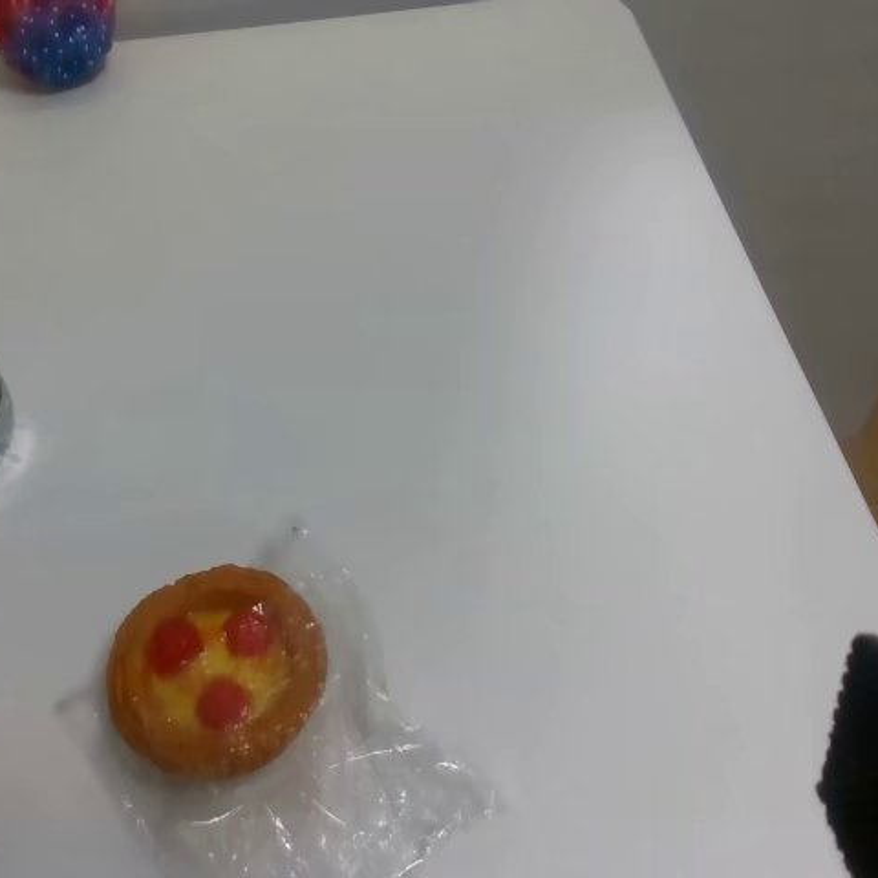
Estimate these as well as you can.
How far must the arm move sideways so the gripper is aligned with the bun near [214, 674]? left: 2.0 inches
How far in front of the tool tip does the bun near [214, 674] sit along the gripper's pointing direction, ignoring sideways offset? about 8.5 inches
